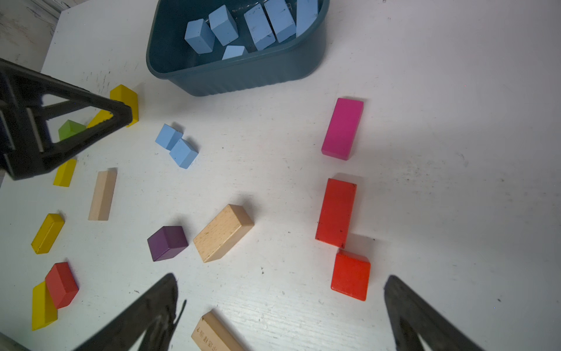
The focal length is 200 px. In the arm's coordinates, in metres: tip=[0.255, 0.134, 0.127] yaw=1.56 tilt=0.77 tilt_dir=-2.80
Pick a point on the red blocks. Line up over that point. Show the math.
Red blocks: at (336, 213)
Spot straight below the gripper: (318, 256)
Offset right in the picture ≈ 0.021 m
Offset up in the picture ≈ 0.040 m
Picture right, in the arm's axes = (cos(yaw), sin(yaw)) = (cos(1.56), sin(1.56)) = (0.011, 1.000)
Picture up, in the arm's axes = (-sin(yaw), cos(yaw)) = (-1.000, 0.011)
Move = offset right × picture right + offset up × picture up = 0.021 × (0.011, 1.000) + 0.040 × (-1.000, 0.011) = (-0.040, 0.021) m
Goal = tip + move = (0.255, 0.134) + (-0.040, 0.021) = (0.215, 0.155) m
Length of the move = √((-0.040)² + 0.021²) = 0.045 m
Already lined up (within 0.02 m)? 0.045 ≥ 0.02, so no
